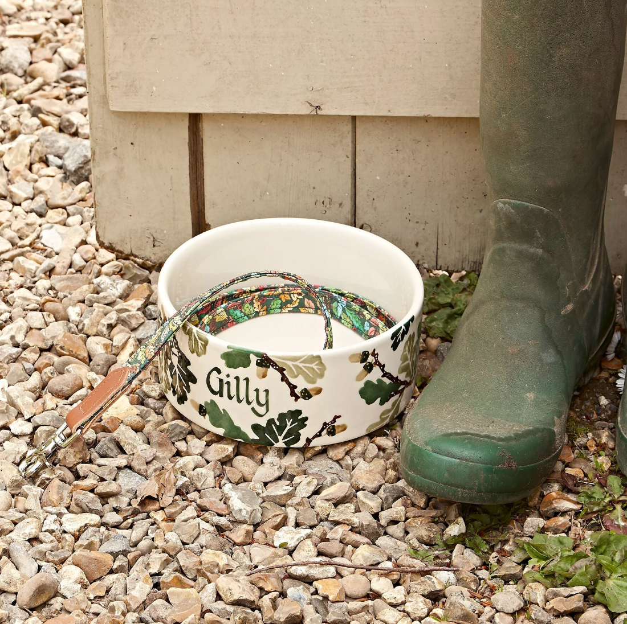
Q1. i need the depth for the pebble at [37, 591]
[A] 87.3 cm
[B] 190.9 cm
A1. [A] 87.3 cm

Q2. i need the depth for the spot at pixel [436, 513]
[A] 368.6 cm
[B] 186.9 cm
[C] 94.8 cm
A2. [C] 94.8 cm

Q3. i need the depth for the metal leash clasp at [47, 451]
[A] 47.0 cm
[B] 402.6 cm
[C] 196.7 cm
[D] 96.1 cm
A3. [D] 96.1 cm

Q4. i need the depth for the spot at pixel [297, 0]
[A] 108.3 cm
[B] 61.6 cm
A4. [A] 108.3 cm

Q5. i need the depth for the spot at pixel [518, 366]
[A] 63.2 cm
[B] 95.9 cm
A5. [B] 95.9 cm

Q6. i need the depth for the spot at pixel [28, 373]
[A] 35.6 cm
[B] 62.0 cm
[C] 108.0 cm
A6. [C] 108.0 cm

